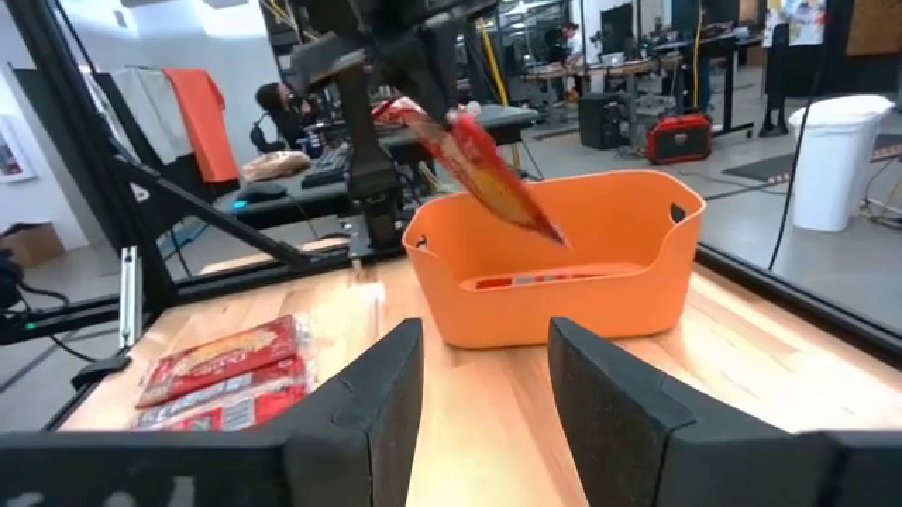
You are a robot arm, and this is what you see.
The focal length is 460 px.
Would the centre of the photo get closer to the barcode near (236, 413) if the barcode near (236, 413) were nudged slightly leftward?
no

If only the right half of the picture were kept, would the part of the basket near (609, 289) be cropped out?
no

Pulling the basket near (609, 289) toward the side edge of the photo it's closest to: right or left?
right

